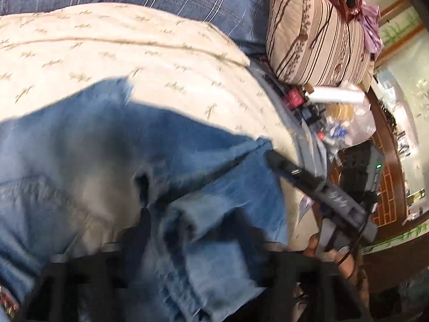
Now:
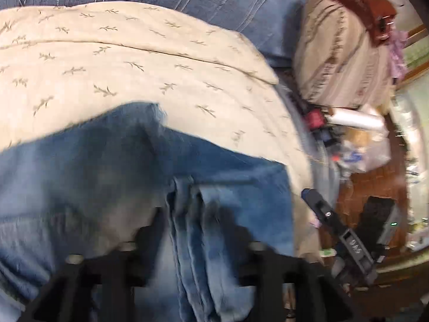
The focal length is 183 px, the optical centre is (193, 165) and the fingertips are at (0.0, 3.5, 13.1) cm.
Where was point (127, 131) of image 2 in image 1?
[98, 104]
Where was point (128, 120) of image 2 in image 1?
[97, 96]
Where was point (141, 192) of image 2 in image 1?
[113, 162]
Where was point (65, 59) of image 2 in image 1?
[44, 55]
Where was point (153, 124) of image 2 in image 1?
[121, 96]
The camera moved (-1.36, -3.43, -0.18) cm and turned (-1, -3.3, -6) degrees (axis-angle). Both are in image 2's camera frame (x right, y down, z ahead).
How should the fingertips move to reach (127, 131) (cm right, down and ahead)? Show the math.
Same point in image 1: (98, 104)
Lens distortion: too large to triangulate
Depth by eye ≈ 13.2 cm
Right of the camera ≈ -5.1 cm
Down from the camera ≈ -2.7 cm
Offset = (right, down, depth) - fingertips = (-5.1, -2.7, 13.2) - (0.0, 3.5, 13.1) = (-5.1, -6.2, 0.1) cm
Between the fingers? no
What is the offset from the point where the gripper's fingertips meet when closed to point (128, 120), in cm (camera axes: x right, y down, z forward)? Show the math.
Same point in image 1: (97, 96)
Lens distortion: too large to triangulate
Depth by eye ≈ 13.3 cm
Right of the camera ≈ -5.1 cm
Down from the camera ≈ -3.5 cm
Offset = (right, down, depth) - fingertips = (-5.1, -3.5, 13.3) - (0.0, 3.5, 13.1) = (-5.1, -7.0, 0.2) cm
Between the fingers? no
